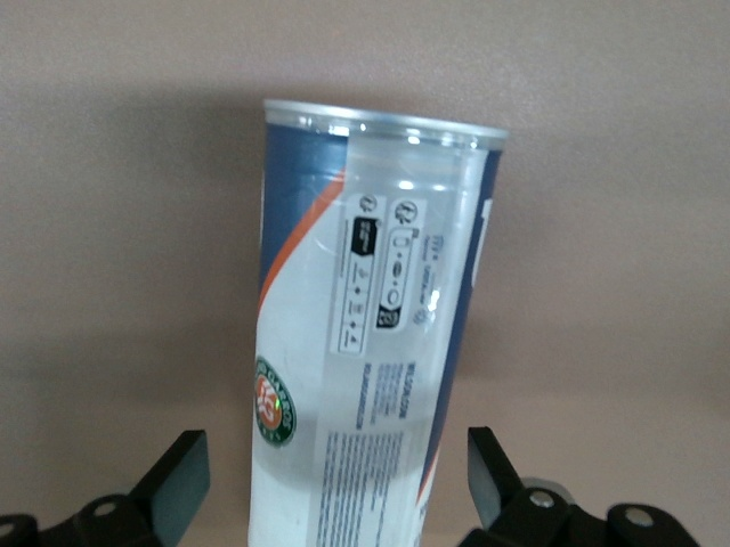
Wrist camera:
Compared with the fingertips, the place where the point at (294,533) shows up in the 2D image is lower.
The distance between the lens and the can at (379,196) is 0.11 m.
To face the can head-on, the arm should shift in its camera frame up.
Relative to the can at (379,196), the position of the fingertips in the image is lower.
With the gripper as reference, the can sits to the right.
